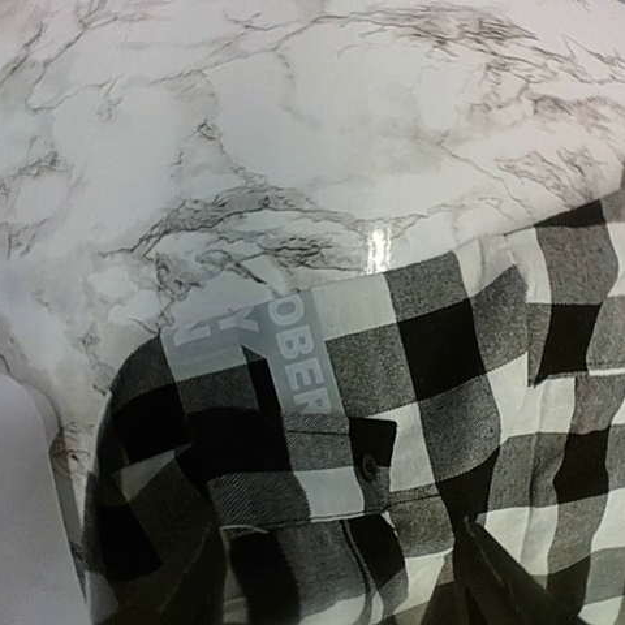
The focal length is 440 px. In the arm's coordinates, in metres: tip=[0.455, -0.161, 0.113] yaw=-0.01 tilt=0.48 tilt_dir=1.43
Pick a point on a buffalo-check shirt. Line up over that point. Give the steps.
Buffalo-check shirt: at (527, 389)
Spot straight below the gripper: (324, 448)
Gap right in the image ~ 0.102 m
Gap up in the image ~ 0.022 m
Image right, in the arm's axes = (cos(yaw), sin(yaw)) = (cos(-0.01), sin(-0.01)) = (1.000, -0.010)
Image up, in the arm's axes = (-sin(yaw), cos(yaw)) = (0.010, 1.000)
Move = gap right * image right + gap up * image up = 0.102 * (1.000, -0.010) + 0.022 * (0.010, 1.000) = (0.102, 0.021) m
New position = tip + move = (0.455, -0.161) + (0.102, 0.021) = (0.557, -0.140) m
Length of the move = sqrt(0.102**2 + 0.021**2) = 0.104 m
Already lined up (within 0.02 m)? 0.104 >= 0.02, so no
